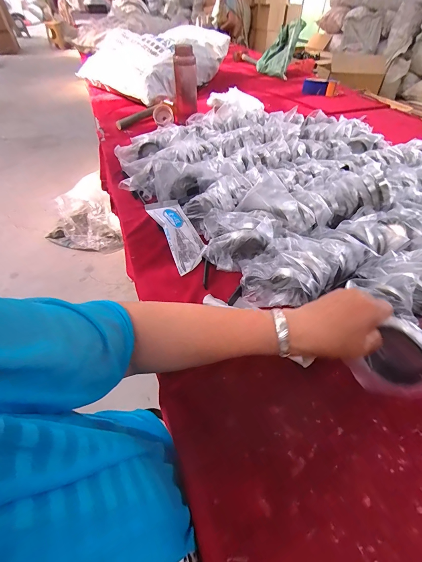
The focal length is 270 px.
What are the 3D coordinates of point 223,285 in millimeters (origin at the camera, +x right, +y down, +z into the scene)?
(22, 7, 480)

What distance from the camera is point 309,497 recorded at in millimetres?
288

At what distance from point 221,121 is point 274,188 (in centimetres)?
46.2

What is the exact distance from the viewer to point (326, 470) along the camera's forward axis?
30.4 cm

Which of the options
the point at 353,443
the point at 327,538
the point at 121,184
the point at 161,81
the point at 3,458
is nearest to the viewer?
the point at 3,458

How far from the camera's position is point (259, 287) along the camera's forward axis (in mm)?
438

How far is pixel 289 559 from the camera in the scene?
0.25 meters

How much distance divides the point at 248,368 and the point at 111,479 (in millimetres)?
224

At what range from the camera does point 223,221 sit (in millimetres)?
525

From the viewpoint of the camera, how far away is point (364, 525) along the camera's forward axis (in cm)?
27.5

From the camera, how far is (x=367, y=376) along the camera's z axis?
1.108 ft

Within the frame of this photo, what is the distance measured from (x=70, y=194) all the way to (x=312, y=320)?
6.049ft

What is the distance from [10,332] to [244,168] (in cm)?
61.8

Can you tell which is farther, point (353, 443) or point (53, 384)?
point (353, 443)

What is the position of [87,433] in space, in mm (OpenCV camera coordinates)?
(-90, 111, 199)

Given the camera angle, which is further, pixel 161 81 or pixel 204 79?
pixel 204 79

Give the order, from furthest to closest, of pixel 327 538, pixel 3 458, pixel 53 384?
pixel 327 538, pixel 53 384, pixel 3 458

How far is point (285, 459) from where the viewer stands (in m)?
0.31

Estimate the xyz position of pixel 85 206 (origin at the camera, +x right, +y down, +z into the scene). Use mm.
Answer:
(-757, -448, 1642)

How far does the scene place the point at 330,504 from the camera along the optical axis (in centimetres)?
28.5

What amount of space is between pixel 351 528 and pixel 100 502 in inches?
9.96

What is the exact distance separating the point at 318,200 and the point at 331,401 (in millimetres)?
350

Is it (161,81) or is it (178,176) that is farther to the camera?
(161,81)
